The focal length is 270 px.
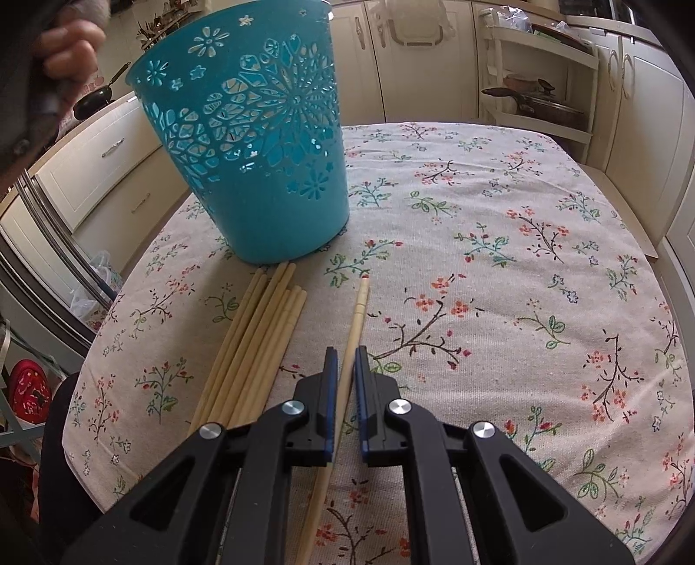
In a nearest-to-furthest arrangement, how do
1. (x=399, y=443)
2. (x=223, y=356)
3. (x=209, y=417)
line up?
(x=399, y=443) → (x=209, y=417) → (x=223, y=356)

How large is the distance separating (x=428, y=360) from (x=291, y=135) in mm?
133

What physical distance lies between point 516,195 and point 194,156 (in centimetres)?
23.8

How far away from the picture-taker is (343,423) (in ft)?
0.362

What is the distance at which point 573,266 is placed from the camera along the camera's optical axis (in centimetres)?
13.4

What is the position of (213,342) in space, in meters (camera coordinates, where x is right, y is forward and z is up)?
(-0.085, 0.150, -0.032)

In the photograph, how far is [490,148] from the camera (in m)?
0.241

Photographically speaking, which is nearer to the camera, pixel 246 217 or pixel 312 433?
pixel 312 433

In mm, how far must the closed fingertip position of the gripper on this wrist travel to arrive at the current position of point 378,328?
25

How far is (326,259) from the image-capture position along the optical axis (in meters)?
0.177

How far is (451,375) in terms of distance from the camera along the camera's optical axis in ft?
0.379

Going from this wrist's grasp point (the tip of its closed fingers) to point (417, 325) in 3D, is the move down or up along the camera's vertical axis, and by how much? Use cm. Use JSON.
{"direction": "up", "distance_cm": 1.9}

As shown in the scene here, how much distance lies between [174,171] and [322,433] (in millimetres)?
1549

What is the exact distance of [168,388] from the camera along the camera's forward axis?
13.3cm

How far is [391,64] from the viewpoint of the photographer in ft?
2.227

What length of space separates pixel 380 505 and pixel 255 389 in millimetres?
82

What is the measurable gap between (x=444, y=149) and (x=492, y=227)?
0.446 feet

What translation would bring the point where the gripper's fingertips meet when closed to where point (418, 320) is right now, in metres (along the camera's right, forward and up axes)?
(0.036, 0.008, 0.021)

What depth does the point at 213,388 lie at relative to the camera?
0.127 m

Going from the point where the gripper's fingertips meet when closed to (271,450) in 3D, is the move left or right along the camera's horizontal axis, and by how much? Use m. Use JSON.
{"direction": "left", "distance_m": 0.021}

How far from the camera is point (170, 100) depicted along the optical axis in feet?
0.265

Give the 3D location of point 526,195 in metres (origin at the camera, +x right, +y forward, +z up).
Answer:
(0.155, 0.184, 0.084)

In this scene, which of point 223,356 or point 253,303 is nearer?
point 223,356

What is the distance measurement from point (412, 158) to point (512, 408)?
9.50 inches

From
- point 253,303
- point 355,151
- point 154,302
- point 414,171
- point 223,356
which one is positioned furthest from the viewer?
point 355,151

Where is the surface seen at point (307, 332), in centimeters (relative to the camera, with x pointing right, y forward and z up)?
(-2.3, 14.5, -2.2)

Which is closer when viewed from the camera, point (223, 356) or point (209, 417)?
point (209, 417)
